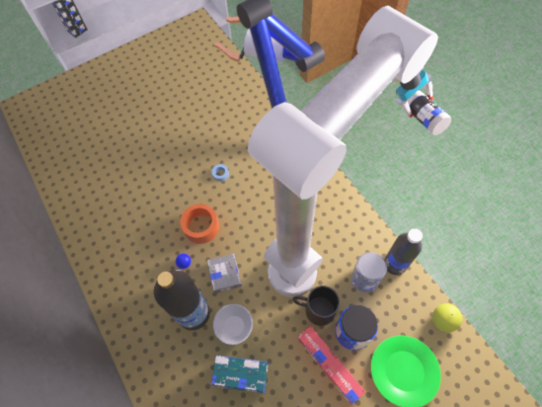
### Tell me how far into the scene the bottle near column 182, row 299 sits, measured from the camera.
1) 0.919 metres
2) 0.592 metres
1) 0.919 metres

### what depth is the box near column 331, row 366 at
1) 3.580 metres
2) 1.053 metres
3) 0.571 metres
4) 1.942 metres
2) 1.053 metres

### I want to know how far point column 348, row 301 is from the camera.
1) 1.158 metres
2) 1.962 metres
3) 5.631 metres
4) 3.324 metres
1) 1.158 metres

### Tell me the distance between the camera and the bowl near column 232, row 324.
1) 0.635 metres
2) 1.135 metres
2) 1.135 metres

### Give the depth of point column 445, row 166 relative to the camera.
1) 4.613 metres
2) 1.118 metres
3) 2.271 metres
3) 2.271 metres

